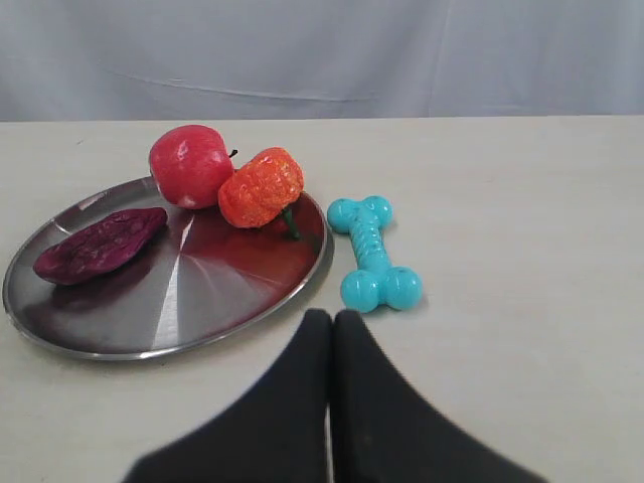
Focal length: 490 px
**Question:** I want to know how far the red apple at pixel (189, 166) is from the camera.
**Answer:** 46.1cm.

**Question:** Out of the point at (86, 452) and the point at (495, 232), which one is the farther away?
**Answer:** The point at (495, 232).

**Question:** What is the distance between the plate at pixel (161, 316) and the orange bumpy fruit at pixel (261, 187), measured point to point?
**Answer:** 13.6cm.

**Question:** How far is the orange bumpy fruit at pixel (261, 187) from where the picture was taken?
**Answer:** 43.7cm.

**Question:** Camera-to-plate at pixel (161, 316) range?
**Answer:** 37.9cm.

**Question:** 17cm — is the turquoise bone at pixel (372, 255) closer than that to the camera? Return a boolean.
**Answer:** False

